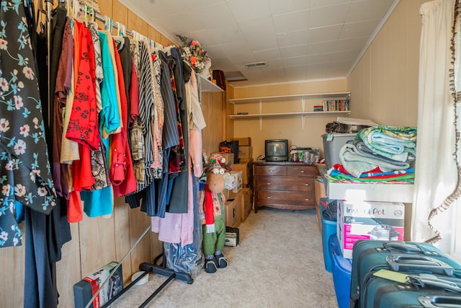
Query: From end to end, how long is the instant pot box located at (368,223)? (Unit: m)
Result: 0.35
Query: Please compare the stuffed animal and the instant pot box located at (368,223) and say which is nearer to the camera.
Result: instant pot box
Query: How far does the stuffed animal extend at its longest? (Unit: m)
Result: 0.96
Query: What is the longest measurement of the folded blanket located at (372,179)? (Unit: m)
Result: 0.41
